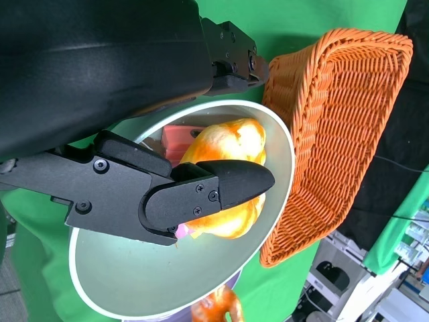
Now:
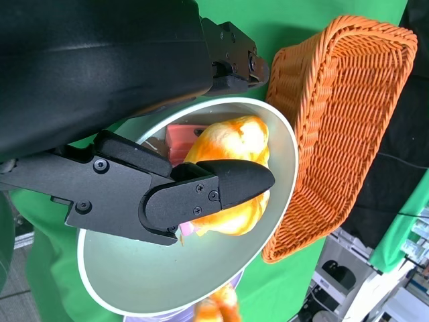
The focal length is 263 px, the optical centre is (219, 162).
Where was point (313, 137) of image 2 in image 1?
[310, 140]
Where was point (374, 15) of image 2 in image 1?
[372, 18]
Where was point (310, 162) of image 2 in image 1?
[307, 164]
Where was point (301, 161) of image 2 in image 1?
[298, 164]
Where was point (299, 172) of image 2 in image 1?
[296, 175]
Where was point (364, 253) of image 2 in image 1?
[359, 255]
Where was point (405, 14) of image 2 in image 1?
[403, 18]
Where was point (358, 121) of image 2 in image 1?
[355, 124]
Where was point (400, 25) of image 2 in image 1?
[397, 30]
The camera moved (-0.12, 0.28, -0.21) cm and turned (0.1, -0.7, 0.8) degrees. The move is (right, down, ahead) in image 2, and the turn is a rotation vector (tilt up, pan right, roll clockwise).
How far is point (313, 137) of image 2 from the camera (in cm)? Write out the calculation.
Match in image 1: (310, 140)
Lens distortion: small
With the camera's turn undone = (310, 140) rotated by (-0.1, 0.7, -0.8) degrees = (313, 139)
Shift in y = 139 - 137 = 2 px, too small to triangulate
Depth ≈ 40.3 cm
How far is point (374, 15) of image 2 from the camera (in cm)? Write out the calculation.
Match in image 1: (372, 18)
Lens distortion: small
With the camera's turn undone = (372, 18) rotated by (-0.1, 0.7, -0.8) degrees = (374, 15)
Shift in x = 374 - 374 = 0 px, too small to triangulate
Depth ≈ 37.4 cm
